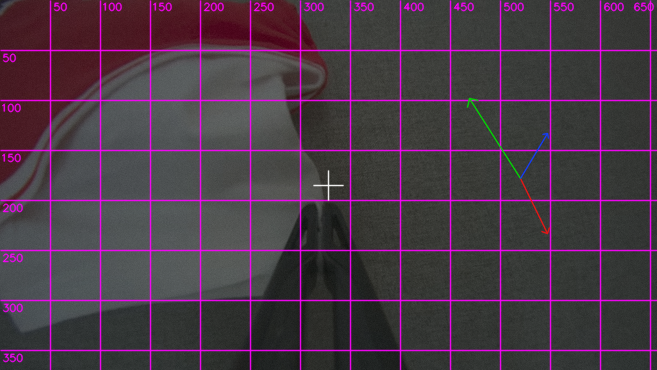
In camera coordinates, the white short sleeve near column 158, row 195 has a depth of 12cm.
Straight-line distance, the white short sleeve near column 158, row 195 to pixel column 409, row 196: 11cm.
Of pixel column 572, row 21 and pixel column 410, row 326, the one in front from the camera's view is pixel column 410, row 326.
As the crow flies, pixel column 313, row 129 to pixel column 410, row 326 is 10cm.
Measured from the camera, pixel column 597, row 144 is 13cm away.
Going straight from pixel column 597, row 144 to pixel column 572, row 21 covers 10cm.
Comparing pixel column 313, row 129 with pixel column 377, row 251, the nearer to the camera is pixel column 377, row 251.
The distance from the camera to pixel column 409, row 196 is 12cm.
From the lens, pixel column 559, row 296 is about 11cm away.
